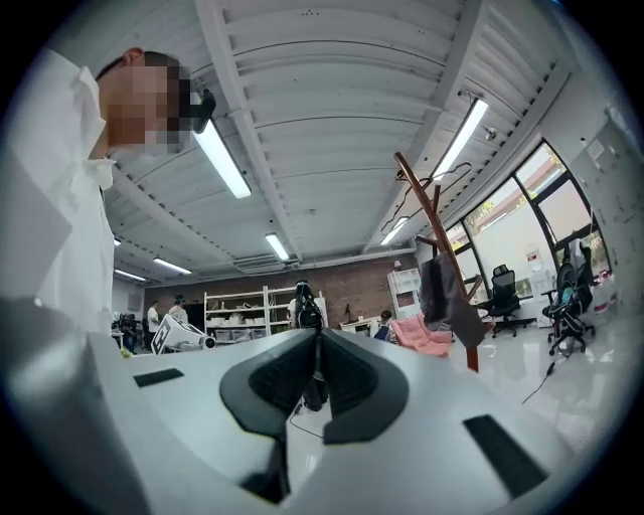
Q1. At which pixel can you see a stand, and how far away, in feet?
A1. column 428, row 206, 1.4 ft

